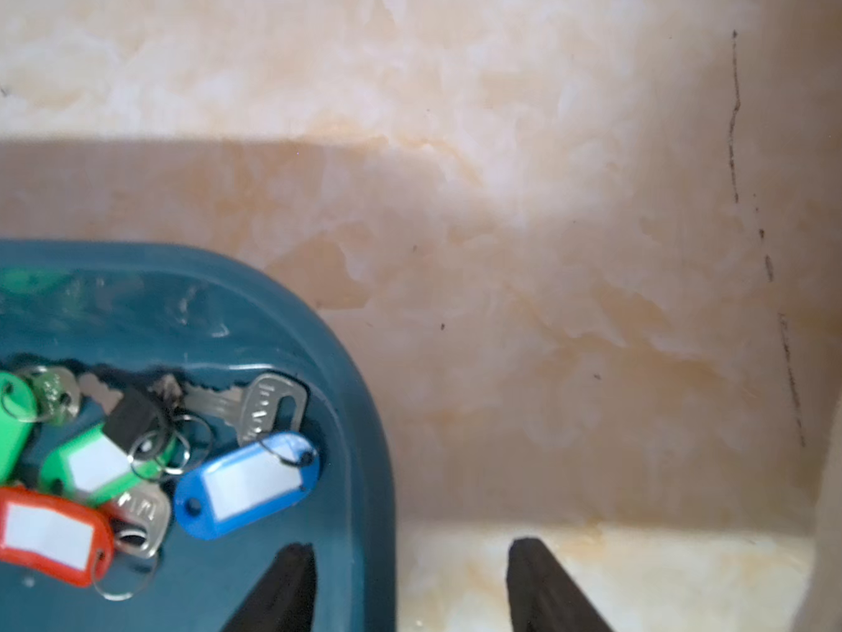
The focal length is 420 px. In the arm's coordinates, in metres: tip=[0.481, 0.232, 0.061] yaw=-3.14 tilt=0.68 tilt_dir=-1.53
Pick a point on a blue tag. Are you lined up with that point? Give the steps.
Blue tag: pixel (256, 481)
Spot straight below the gripper: (412, 533)
Error right in the image ≈ -0.050 m
Error up in the image ≈ 0.016 m
Image right, in the arm's axes = (cos(yaw), sin(yaw)) = (cos(-3.14), sin(-3.14)) = (-1.000, -0.002)
Image up, in the arm's axes = (-sin(yaw), cos(yaw)) = (0.002, -1.000)
Move = error right × image right + error up × image up = -0.050 × (-1.000, -0.002) + 0.016 × (0.002, -1.000) = (0.050, -0.016) m
Target = tip + move = (0.481, 0.232) + (0.050, -0.016) = (0.531, 0.216) m
Distance to move = √(0.050² + (-0.016)²) = 0.052 m
Lined up (within 0.02 m)? 0.052 ≥ 0.02, so no
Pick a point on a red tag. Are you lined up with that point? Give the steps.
Red tag: pixel (45, 533)
Spot straight below the gripper: (412, 533)
Error right in the image ≈ -0.116 m
Error up in the image ≈ 0.000 m
Image right, in the arm's axes = (cos(yaw), sin(yaw)) = (cos(-3.14), sin(-3.14)) = (-1.000, -0.002)
Image up, in the arm's axes = (-sin(yaw), cos(yaw)) = (0.002, -1.000)
Move = error right × image right + error up × image up = -0.116 × (-1.000, -0.002) + 0.000 × (0.002, -1.000) = (0.116, 0.000) m
Target = tip + move = (0.481, 0.232) + (0.116, 0.000) = (0.597, 0.232) m
Distance to move = √(0.116² + 0.000²) = 0.116 m
Lined up (within 0.02 m)? 0.116 ≥ 0.02, so no
